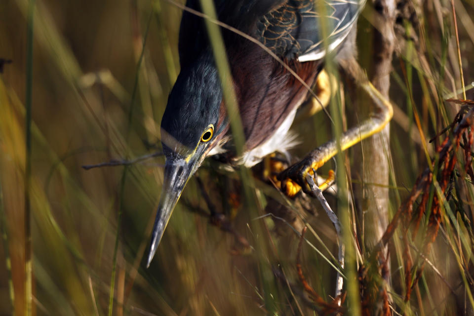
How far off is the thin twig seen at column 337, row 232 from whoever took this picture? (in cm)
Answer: 33.4 cm
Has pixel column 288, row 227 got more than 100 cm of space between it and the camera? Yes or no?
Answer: no
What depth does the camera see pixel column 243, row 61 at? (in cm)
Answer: 44.5 cm
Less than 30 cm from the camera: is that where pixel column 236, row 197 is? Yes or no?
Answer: no
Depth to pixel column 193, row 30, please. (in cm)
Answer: 45.3 cm
